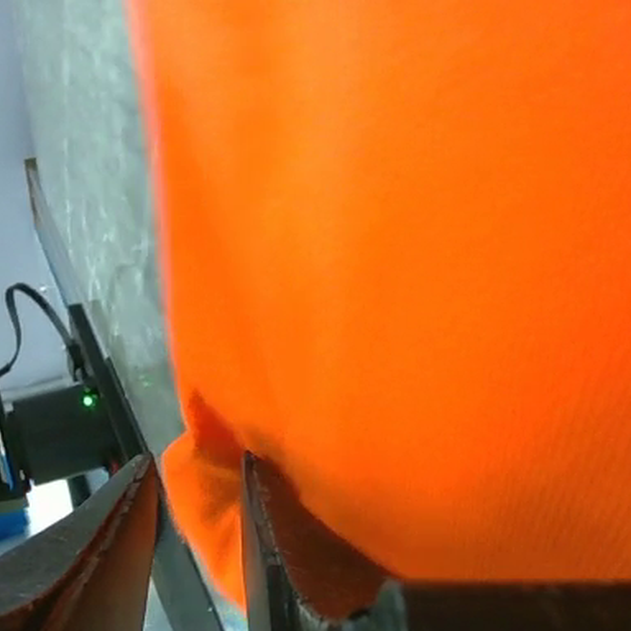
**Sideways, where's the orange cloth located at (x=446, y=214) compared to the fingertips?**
39 mm right

